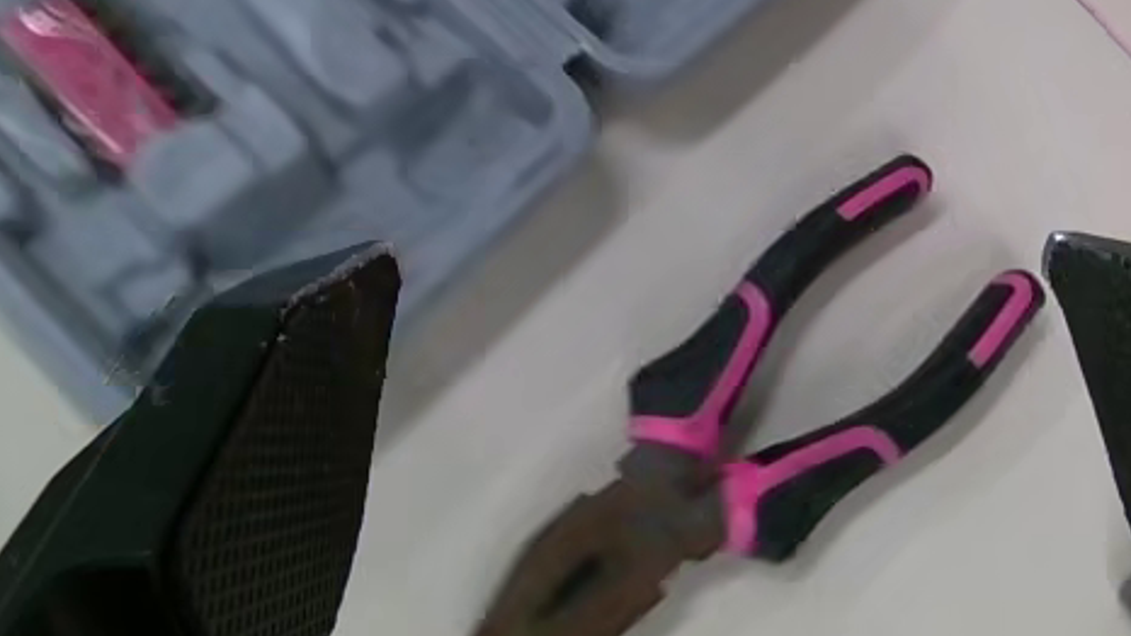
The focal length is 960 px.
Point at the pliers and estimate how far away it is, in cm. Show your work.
Location: (680, 506)
Edges: (645, 366), (807, 537)
Apparent span = sqrt((807 - 645)**2 + (537 - 366)**2) = 236 px
Physical span ~ 5.0 cm
Distance = focal length * physical span / apparent span = 960 * 5.0 / 236 = 20.3 cm
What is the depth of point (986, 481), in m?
0.225
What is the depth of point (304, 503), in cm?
7.3
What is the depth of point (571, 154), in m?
0.225
